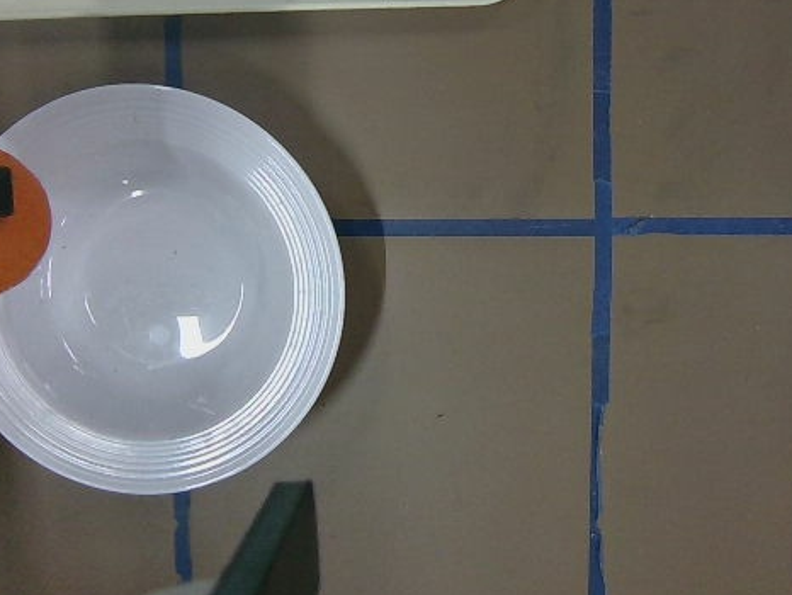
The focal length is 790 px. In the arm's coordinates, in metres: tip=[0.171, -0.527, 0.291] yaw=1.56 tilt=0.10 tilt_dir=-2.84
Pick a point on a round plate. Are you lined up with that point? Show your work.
Round plate: at (167, 344)
Spot straight below the gripper: (532, 311)
Gap right in the image ≈ -0.209 m
Gap up in the image ≈ -0.015 m
Image right, in the arm's axes = (cos(yaw), sin(yaw)) = (cos(1.56), sin(1.56)) = (0.011, 1.000)
Image up, in the arm's axes = (-sin(yaw), cos(yaw)) = (-1.000, 0.011)
Move = gap right × image right + gap up × image up = -0.209 × (0.011, 1.000) + (-0.015) × (-1.000, 0.011) = (0.013, -0.209) m
Target = tip + move = (0.171, -0.527) + (0.013, -0.209) = (0.184, -0.736) m
Length of the move = √(0.013² + (-0.209)²) = 0.209 m
Lined up (within 0.02 m)? 0.209 ≥ 0.02, so no
